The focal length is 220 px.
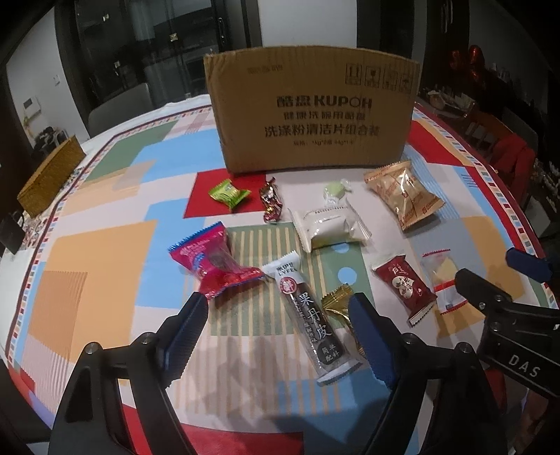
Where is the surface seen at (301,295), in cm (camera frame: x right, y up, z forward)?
(1.7, -4.2, 15.2)

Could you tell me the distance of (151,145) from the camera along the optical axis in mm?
372

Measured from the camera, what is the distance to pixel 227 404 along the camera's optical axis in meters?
0.118

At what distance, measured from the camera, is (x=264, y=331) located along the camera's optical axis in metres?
0.152

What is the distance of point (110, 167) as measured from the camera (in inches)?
13.74

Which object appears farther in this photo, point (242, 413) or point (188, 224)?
point (188, 224)

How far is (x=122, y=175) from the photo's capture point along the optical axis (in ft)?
1.027

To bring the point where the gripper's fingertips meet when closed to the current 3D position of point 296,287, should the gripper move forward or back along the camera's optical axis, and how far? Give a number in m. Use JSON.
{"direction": "forward", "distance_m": 0.024}

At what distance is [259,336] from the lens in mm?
150

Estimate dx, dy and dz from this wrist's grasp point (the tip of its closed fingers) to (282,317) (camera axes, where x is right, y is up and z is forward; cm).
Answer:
(0.4, -2.6, 2.8)

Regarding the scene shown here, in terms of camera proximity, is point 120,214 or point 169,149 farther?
point 169,149

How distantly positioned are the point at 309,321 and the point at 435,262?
13.8 cm

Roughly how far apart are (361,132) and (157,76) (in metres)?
1.673

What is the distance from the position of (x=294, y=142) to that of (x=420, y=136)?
29.8cm

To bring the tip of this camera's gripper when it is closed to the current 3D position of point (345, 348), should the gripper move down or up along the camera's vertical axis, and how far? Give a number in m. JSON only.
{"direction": "down", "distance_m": 0.043}

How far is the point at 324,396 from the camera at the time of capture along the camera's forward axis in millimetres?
118

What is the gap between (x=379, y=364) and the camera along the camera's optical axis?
6.7cm

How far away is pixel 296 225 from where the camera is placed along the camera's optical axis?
0.184 m

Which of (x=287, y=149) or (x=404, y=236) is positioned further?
(x=287, y=149)

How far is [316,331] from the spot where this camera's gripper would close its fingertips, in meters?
0.039

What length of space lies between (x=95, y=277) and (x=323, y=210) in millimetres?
269

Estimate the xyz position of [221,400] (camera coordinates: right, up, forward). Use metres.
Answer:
(-0.041, -0.118, 0.120)

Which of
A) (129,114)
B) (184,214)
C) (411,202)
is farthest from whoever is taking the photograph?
(129,114)

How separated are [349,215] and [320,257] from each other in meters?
0.044

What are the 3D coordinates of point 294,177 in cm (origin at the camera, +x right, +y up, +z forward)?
(2.0, 7.3, 25.3)

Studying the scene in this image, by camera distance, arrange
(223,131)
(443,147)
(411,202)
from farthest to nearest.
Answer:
(443,147) > (223,131) > (411,202)

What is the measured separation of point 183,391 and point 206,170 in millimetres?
264
